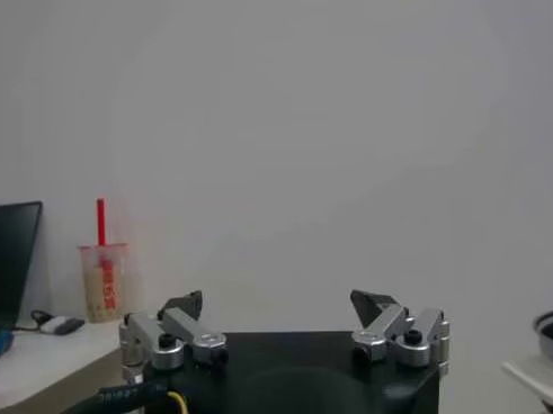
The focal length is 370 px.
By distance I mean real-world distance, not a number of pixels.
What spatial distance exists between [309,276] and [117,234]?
1.286 ft

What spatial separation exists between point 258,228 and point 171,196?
0.607 feet

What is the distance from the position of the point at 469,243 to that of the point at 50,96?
2.875 feet

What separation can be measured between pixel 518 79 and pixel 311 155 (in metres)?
0.363

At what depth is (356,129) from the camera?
0.669 meters

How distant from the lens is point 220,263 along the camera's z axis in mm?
697

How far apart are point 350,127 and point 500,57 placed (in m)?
0.269

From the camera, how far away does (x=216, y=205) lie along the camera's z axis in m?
0.703

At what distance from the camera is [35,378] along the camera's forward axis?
1.358 ft

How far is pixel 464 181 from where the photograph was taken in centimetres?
63.7

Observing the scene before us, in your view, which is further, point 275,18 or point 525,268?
point 275,18

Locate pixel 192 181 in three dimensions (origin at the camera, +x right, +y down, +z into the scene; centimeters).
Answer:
(-16.5, -4.9, 71.3)

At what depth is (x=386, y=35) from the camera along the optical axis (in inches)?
26.25

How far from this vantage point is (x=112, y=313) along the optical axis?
66.7 centimetres

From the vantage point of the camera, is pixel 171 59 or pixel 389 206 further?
pixel 171 59

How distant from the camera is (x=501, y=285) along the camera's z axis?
0.622m

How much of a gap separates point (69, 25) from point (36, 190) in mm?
362

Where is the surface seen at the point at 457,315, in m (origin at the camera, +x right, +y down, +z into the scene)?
(0.303, 0.182, 0.630)

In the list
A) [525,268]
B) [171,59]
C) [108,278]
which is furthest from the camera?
[171,59]

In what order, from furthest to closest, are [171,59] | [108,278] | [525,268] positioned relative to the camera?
1. [171,59]
2. [108,278]
3. [525,268]

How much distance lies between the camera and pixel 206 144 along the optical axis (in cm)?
71.2

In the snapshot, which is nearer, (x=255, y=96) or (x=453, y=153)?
(x=453, y=153)

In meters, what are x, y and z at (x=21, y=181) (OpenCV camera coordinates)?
(-0.557, -0.055, 0.778)
